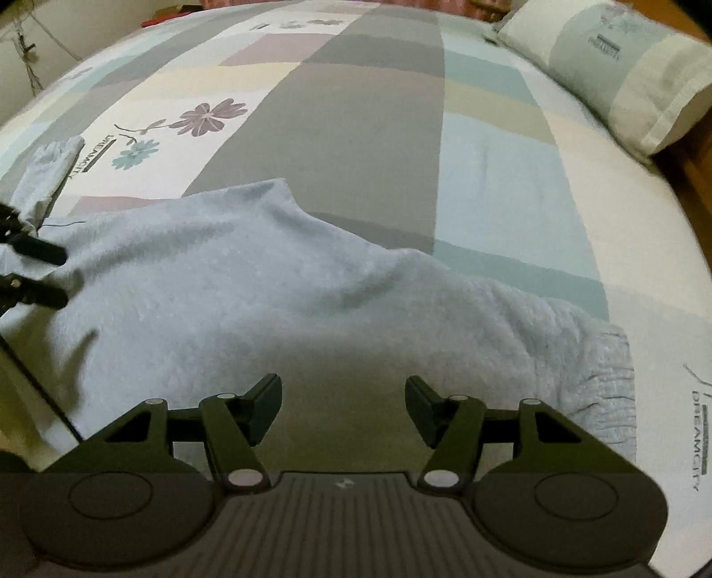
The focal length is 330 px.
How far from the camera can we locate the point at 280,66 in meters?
0.43

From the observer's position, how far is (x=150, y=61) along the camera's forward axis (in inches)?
20.06

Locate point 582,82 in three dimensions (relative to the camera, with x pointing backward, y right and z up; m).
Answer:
(-0.473, 0.544, 0.509)

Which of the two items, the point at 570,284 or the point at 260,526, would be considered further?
the point at 570,284

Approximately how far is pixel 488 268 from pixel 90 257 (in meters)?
0.35

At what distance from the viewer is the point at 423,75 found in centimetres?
43.1

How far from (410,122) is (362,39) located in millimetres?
374

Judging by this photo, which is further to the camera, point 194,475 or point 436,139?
point 436,139

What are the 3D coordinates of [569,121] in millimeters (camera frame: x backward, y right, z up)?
(-416, 398, 327)

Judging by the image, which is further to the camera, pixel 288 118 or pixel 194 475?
pixel 288 118

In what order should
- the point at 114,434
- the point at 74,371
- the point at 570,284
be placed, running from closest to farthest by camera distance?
the point at 114,434, the point at 74,371, the point at 570,284

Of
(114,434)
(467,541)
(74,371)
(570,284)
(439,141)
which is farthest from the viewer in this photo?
(439,141)

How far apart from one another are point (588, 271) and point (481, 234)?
0.12 meters

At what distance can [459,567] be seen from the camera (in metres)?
0.03

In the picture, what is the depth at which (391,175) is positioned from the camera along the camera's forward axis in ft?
0.97

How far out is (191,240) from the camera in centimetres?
24.8

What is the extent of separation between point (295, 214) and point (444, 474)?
234 millimetres

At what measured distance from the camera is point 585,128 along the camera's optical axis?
413 mm

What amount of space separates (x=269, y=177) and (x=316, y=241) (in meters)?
0.10

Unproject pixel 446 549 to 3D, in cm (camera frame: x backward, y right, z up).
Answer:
(-3.9, 1.6, -3.7)

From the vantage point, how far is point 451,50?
0.53 meters

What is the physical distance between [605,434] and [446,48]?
746 mm

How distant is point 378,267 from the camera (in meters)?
0.24
